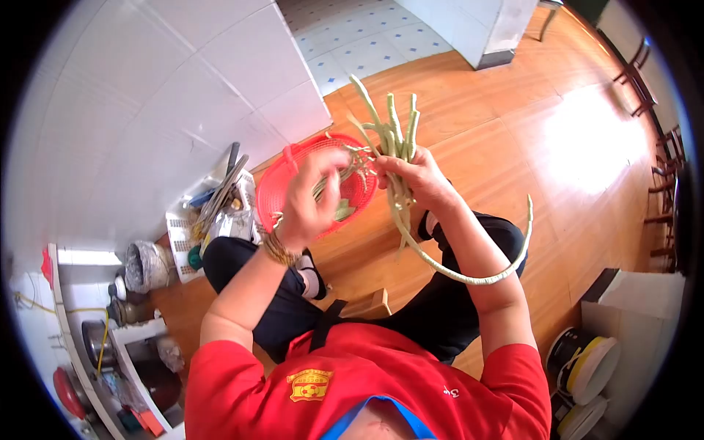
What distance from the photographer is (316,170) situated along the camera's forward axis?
0.823 feet

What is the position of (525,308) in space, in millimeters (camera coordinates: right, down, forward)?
(259, 130, 235)

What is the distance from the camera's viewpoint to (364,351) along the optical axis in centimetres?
28.2

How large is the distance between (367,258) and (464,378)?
605 mm

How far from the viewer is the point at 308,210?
0.264 metres

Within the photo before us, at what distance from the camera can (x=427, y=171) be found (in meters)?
0.286

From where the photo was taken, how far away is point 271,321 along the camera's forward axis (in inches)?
17.17

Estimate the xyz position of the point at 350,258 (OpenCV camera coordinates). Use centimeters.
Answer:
(0.9, 14.1, 79.9)

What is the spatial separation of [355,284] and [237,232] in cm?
45.2

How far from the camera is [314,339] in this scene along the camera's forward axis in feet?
1.233

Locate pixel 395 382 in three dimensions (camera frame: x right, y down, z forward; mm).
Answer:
(51, 177, 194)

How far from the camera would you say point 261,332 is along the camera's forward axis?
42.4 centimetres

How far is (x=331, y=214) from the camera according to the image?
0.283 metres

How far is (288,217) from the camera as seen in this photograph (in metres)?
0.269
